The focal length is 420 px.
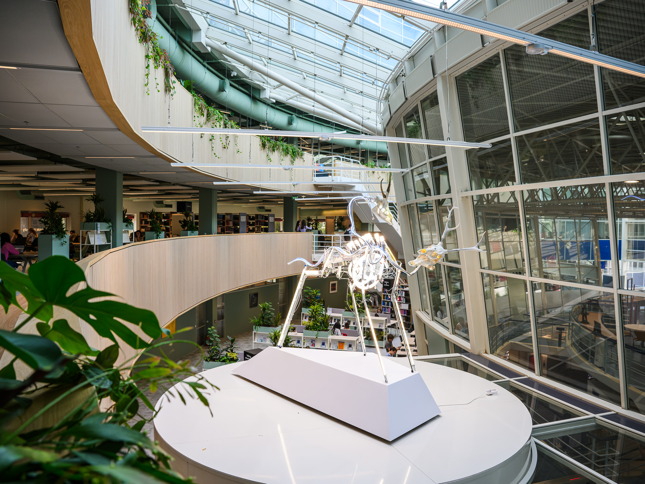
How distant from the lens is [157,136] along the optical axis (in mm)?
6990

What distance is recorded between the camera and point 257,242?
1376cm

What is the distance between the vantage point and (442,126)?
7443mm

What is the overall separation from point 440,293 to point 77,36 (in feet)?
25.4

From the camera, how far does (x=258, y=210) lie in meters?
28.0

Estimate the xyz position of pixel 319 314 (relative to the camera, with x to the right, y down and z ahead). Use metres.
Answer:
(-0.09, 2.36, 13.65)

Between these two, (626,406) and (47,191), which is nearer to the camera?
(626,406)

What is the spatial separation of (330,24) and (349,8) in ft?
1.65

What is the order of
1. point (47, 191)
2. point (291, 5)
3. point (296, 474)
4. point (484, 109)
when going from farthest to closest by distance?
1. point (47, 191)
2. point (291, 5)
3. point (484, 109)
4. point (296, 474)

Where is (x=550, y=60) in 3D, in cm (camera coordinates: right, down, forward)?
(291, -232, 542)

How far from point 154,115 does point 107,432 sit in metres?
6.94

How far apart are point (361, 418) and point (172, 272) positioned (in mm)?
5684

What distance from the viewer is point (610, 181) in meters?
4.93

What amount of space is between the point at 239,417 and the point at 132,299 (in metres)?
2.98

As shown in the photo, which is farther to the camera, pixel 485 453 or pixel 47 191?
pixel 47 191

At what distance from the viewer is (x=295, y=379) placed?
535 cm

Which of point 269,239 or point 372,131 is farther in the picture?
point 372,131

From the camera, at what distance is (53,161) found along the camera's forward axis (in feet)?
30.3

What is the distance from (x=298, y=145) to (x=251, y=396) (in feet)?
60.1

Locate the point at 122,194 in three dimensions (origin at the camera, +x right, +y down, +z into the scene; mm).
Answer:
(-4802, -1140, 10013)

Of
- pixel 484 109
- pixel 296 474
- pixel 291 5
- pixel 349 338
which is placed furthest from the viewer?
pixel 349 338

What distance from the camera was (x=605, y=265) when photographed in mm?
5194

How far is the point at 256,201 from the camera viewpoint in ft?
75.1
